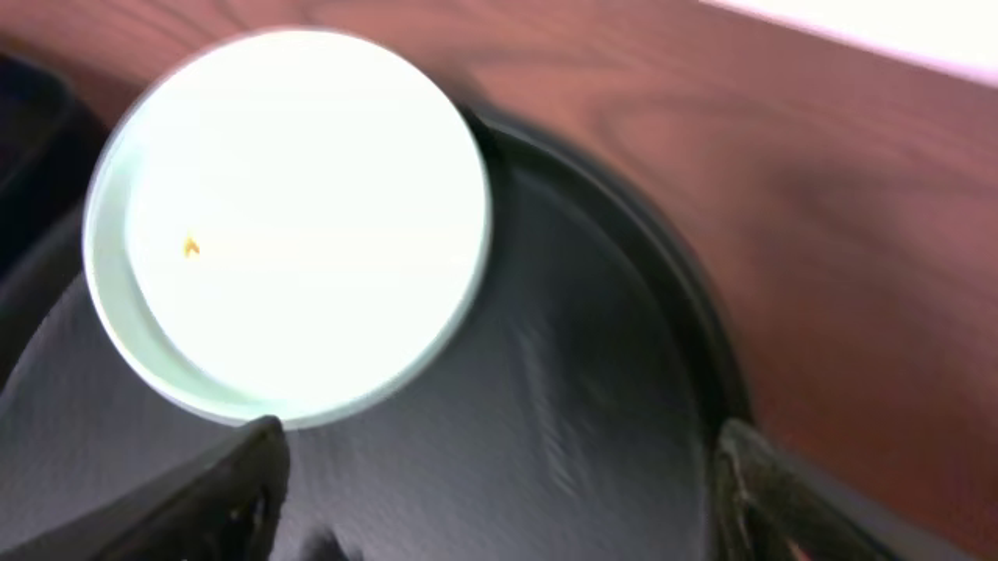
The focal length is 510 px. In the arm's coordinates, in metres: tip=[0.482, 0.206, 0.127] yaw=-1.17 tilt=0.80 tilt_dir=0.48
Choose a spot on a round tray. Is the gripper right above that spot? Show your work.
Round tray: pixel (527, 458)
Where the gripper would land: (522, 470)
Error right in the image ≈ 0.003 m
Error up in the image ≈ 0.005 m
Image right, in the arm's axes = (cos(yaw), sin(yaw)) = (cos(-1.17), sin(-1.17)) = (0.390, -0.921)
Image up, in the arm's axes = (-sin(yaw), cos(yaw)) = (0.921, 0.390)
Move = error right × image right + error up × image up = 0.003 × (0.390, -0.921) + 0.005 × (0.921, 0.390) = (0.006, -0.001) m
New position = tip + move = (0.482, 0.206) + (0.006, -0.001) = (0.488, 0.205) m
Length of the move = √(0.006² + (-0.001)²) = 0.006 m
Lined up (within 0.02 m)? 0.006 < 0.02, so yes
